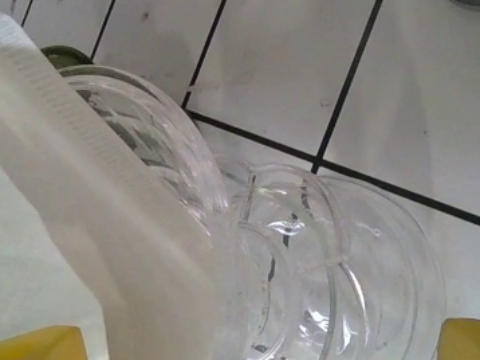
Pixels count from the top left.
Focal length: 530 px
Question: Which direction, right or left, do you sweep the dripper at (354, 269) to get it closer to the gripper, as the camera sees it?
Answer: left

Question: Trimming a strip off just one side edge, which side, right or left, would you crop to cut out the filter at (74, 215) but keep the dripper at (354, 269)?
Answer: left

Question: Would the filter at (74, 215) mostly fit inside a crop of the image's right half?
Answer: no

